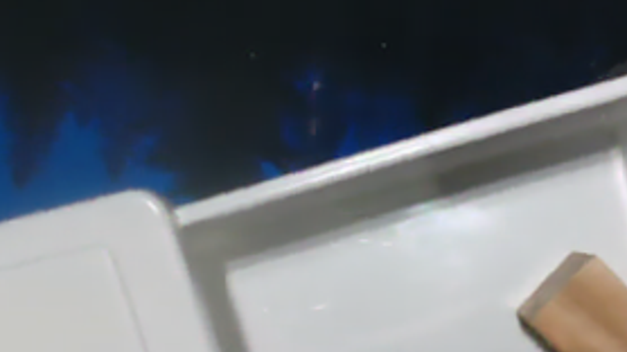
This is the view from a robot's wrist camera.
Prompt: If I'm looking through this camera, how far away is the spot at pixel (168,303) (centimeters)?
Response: Depth: 24.9 centimeters.

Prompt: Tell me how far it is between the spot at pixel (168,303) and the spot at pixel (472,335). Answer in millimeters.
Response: 130 millimeters or so.

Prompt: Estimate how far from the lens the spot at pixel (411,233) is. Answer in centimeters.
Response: 34.3 centimeters.

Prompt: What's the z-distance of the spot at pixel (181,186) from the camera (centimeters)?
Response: That's 45.1 centimeters.

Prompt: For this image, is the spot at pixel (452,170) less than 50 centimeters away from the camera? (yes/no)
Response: Yes

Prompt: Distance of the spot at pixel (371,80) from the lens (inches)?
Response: Around 17.7 inches.

